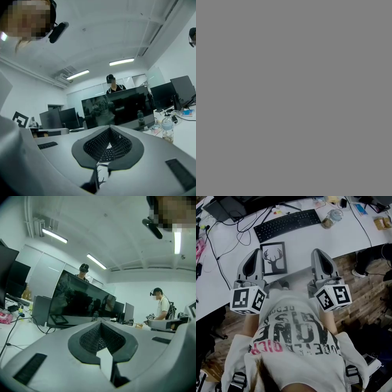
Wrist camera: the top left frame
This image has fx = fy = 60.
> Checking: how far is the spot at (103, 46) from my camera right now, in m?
About 2.067 m.
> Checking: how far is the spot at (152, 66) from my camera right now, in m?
About 2.037 m.
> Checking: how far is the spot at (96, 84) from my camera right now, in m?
About 3.110 m.
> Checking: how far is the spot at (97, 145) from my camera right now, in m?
About 0.075 m.
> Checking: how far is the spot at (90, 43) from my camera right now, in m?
About 1.870 m.
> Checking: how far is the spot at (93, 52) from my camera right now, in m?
About 2.325 m.
